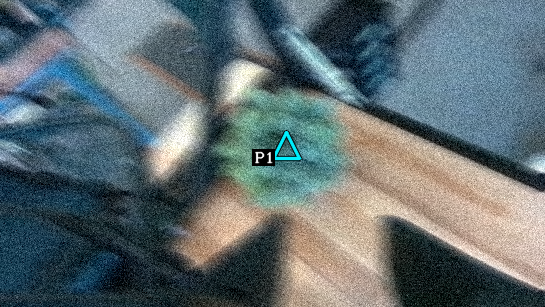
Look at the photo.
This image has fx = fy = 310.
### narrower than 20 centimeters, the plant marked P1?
Yes.

